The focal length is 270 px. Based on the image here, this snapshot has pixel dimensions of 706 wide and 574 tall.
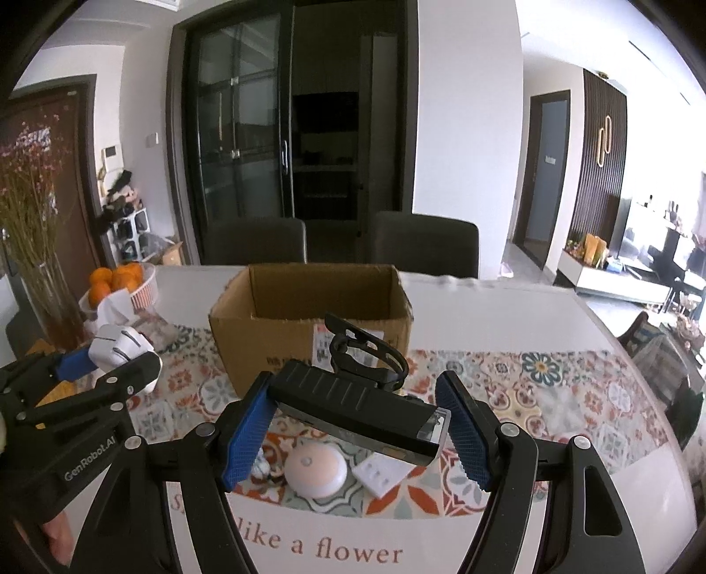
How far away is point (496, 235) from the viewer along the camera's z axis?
146.0 cm

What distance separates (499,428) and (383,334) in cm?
22.0

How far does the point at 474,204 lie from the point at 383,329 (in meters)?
1.398

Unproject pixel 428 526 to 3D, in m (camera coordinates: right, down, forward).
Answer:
(0.080, 0.248, 0.220)

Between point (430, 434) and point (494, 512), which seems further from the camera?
point (430, 434)

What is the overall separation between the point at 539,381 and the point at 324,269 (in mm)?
420

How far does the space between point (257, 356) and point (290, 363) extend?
0.729 ft

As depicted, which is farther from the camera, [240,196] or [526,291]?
[240,196]

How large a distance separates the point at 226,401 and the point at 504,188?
162.2cm

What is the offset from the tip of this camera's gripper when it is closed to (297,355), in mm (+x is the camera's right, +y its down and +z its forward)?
(-69, 22, 177)

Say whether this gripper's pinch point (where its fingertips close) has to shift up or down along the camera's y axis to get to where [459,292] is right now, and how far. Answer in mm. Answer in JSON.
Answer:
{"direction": "up", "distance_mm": 66}

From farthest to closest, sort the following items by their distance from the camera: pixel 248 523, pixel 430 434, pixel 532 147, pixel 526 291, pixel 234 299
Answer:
pixel 532 147 > pixel 526 291 > pixel 234 299 > pixel 248 523 > pixel 430 434

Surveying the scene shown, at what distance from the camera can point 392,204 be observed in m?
1.626

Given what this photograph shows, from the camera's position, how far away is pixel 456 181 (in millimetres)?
1319

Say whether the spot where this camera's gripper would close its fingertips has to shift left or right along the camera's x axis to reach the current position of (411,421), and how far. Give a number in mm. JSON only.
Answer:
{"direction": "right", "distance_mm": 18}

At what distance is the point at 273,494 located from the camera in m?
0.253

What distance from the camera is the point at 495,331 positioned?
51.9 centimetres

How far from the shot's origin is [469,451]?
76 millimetres

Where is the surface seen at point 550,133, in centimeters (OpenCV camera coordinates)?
(255.9, -225.0, 236.2)

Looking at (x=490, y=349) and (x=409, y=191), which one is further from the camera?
(x=409, y=191)

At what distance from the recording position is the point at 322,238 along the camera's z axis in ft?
8.749

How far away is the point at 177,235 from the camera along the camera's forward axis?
1.627m

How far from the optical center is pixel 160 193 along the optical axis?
1.448 metres

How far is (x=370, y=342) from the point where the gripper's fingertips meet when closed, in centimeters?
1.9

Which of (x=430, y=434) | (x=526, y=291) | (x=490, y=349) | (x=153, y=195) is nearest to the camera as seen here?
(x=430, y=434)

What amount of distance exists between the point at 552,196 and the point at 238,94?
3.729 m

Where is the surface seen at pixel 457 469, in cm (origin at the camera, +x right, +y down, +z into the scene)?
(12.7, 20.8, 28.1)
